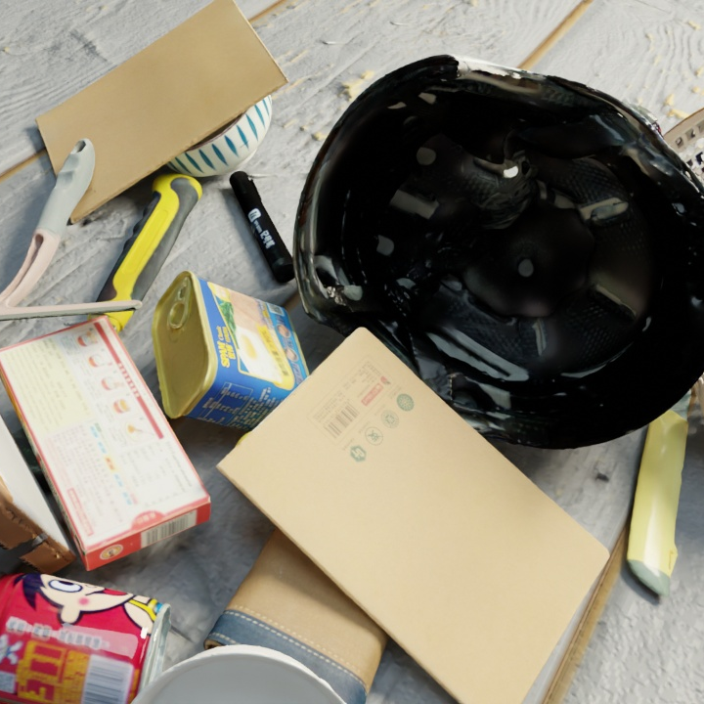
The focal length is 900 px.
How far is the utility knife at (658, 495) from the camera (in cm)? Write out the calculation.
Edge pixels: (681, 399), (663, 597)
True size across the line of sight ≈ 13.3 cm
Size in the image = sqrt((681 - 663)^2 + (597 - 399)^2) = 199 px
Depth = focal length * true size / size in the image = 900 * 13.3 / 199 = 60.2 cm
